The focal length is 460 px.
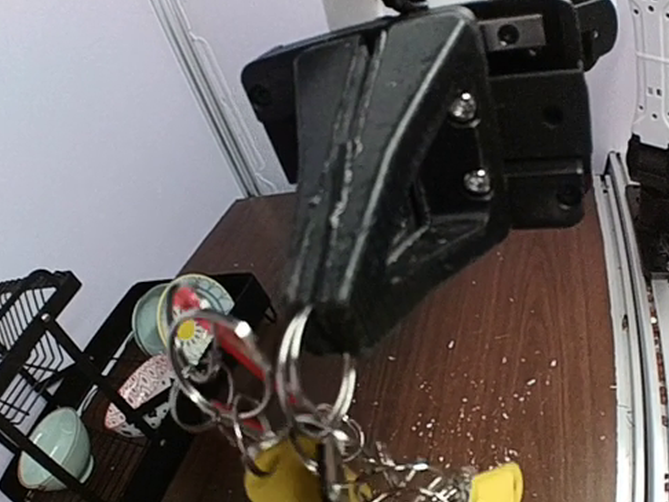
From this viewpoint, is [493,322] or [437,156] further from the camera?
[493,322]

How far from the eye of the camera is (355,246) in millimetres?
76

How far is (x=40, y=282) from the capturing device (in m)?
0.36

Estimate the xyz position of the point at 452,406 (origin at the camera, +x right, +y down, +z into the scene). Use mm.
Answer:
(117, 154, 432)

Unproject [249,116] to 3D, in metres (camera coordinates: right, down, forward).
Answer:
(-0.174, -0.277, 0.915)

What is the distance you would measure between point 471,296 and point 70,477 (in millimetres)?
479

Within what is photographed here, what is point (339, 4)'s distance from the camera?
0.13 meters

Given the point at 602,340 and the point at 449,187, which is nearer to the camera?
the point at 449,187

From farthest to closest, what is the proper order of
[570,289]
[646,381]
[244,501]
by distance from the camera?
1. [570,289]
2. [244,501]
3. [646,381]

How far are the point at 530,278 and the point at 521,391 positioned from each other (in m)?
0.17

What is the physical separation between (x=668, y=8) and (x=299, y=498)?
48.6 cm

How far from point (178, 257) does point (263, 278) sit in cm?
22.6

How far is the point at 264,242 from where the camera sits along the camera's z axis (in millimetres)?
801

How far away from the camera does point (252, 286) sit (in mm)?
586

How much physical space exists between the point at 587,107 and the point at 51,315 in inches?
16.13

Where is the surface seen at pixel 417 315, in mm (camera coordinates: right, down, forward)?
(100, 77, 547)

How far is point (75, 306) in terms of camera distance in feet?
2.11

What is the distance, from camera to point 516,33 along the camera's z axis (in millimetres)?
109

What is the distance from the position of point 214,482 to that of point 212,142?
27.09 inches

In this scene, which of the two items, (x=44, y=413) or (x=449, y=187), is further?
(x=44, y=413)

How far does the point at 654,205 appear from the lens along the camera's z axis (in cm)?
47.6

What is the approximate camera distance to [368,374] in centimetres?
50.1

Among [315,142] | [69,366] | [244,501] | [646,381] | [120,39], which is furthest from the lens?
[120,39]
